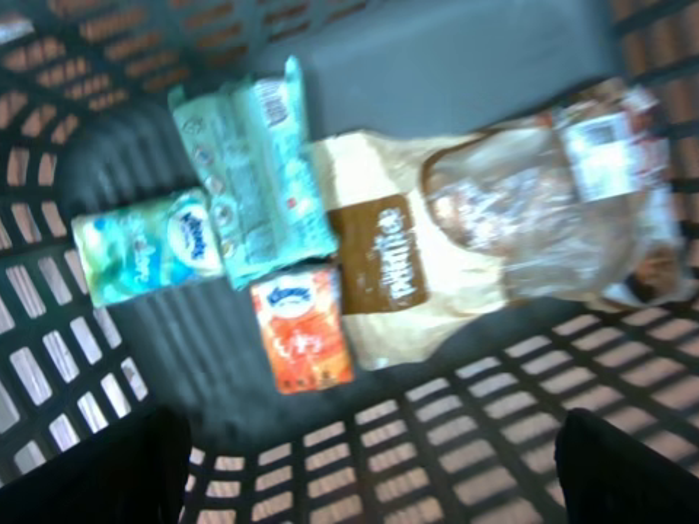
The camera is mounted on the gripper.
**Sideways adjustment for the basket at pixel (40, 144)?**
Left: 17.2 centimeters

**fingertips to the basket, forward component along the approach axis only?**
~17.7 centimeters

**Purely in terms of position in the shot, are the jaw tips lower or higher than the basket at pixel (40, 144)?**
Lower

